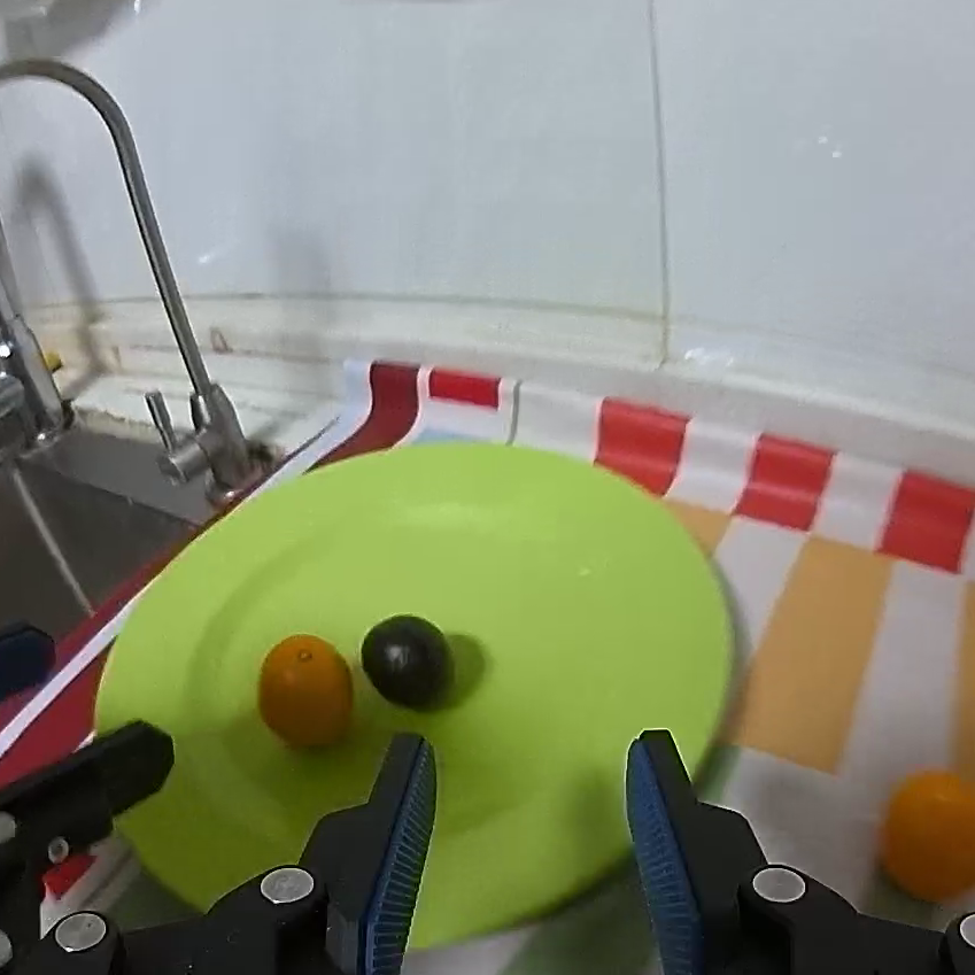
Which direction, right or left, would you tug the orange fruit at [306, 690] to get it farther from the middle of the image? left
Is the orange fruit at [306, 690] closest to the right or left edge of the photo? left
